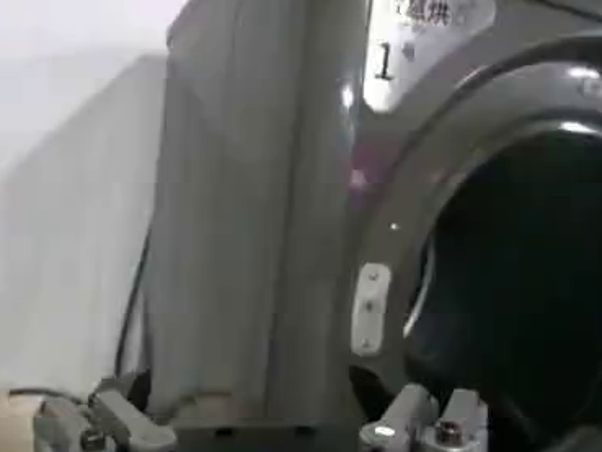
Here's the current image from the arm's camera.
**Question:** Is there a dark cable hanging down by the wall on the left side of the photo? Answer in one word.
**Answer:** Yes

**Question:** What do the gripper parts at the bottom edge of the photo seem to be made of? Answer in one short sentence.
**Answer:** They seem to be made of grey metal or hard plastic.

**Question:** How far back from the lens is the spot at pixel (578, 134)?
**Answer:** 0.614 metres

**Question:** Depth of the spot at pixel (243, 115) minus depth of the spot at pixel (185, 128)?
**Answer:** -0.312 metres

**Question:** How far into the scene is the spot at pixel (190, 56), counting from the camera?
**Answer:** 0.936 metres

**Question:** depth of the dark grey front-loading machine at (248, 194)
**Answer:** 0.576 metres

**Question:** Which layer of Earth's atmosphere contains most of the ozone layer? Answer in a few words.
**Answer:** The stratosphere

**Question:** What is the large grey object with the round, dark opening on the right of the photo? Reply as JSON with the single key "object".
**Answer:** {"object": "front-loading laundry machine"}

